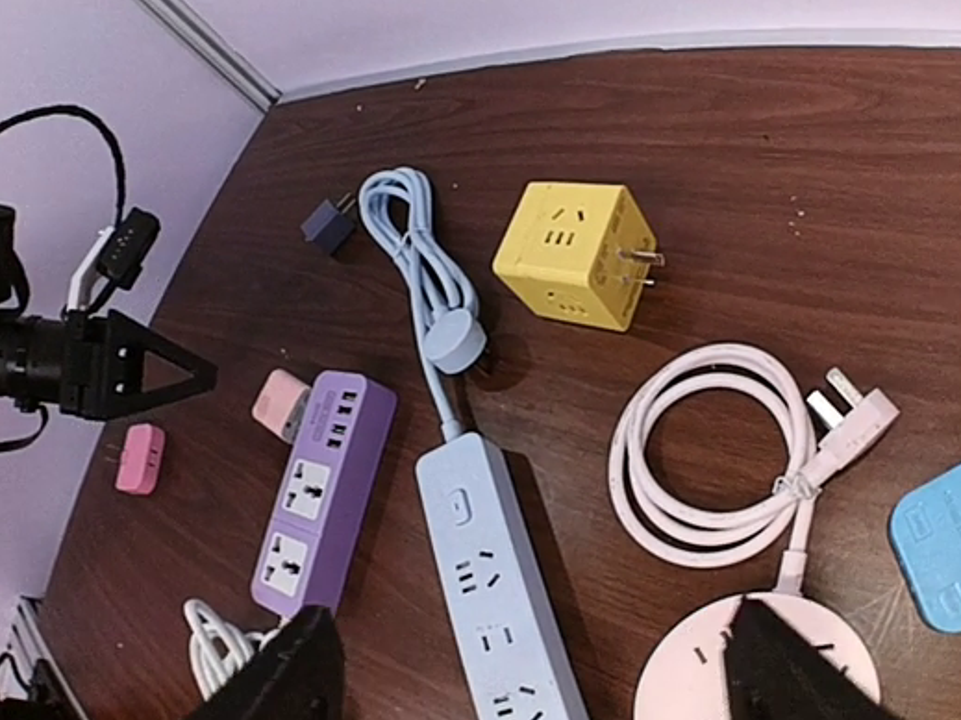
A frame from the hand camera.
A caption banner slides in from one edge of the photo. From which edge, top or bottom, must it come to cover the pale blue power strip before the yellow cube socket? Bottom.
If the photo is cropped starting at the lower edge, would the pale blue power strip be removed before the yellow cube socket? Yes.
